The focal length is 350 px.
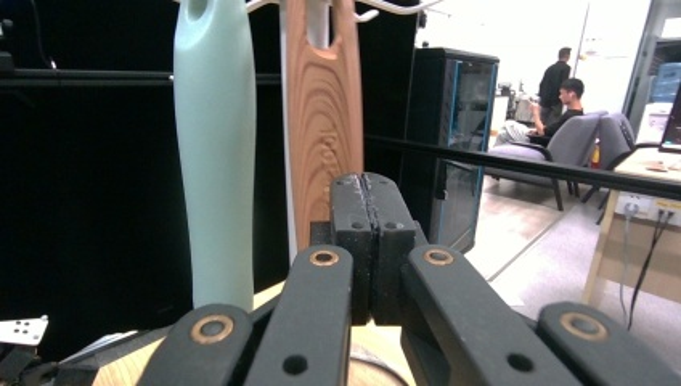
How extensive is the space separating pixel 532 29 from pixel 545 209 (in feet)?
7.587

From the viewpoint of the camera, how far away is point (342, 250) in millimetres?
78

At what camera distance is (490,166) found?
106.8cm

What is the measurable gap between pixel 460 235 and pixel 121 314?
162.8 cm

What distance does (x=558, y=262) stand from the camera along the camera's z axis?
2022 millimetres

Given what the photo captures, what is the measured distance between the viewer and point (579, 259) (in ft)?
6.712

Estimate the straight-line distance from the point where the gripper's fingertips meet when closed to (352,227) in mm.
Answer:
27

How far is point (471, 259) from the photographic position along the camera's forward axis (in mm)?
2068

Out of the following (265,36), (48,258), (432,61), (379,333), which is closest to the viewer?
(379,333)

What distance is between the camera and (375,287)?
0.284ft

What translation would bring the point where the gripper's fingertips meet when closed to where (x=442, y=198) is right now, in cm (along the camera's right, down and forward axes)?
(44.9, 2.0, 144.0)

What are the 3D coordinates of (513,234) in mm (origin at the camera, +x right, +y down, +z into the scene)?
(1198, 285, 2399)

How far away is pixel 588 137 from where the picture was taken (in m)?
2.761

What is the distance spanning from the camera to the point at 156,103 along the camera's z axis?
3.359 feet

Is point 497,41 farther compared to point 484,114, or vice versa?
point 497,41

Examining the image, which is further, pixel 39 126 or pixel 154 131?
pixel 154 131

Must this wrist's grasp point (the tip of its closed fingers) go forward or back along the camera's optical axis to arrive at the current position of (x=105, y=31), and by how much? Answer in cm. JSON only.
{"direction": "forward", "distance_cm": 77.7}

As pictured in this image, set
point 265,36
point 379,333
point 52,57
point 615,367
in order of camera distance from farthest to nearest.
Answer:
1. point 265,36
2. point 52,57
3. point 379,333
4. point 615,367

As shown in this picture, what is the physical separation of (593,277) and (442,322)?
1.592 metres

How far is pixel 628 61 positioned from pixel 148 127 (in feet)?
14.430

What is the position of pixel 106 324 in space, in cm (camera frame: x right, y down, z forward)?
(-75.7, 42.7, 112.6)

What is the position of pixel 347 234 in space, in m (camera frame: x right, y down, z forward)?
(0.002, 0.010, 0.084)

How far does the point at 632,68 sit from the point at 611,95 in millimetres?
290

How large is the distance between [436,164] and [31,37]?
132.2 cm

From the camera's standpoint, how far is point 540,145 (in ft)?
9.343

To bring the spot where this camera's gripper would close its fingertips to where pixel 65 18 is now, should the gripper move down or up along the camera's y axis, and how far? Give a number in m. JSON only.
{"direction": "up", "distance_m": 0.424}
